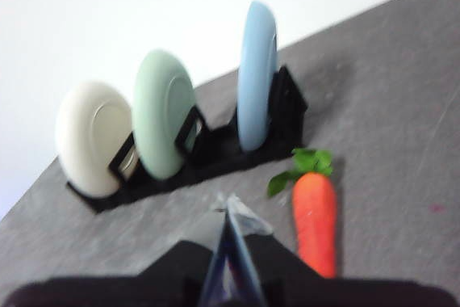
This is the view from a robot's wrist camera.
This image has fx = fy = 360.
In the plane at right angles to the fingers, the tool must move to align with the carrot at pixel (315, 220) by 8.3 cm right and 12.5 cm down.
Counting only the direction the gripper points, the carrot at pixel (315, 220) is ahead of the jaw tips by 17.4 cm.
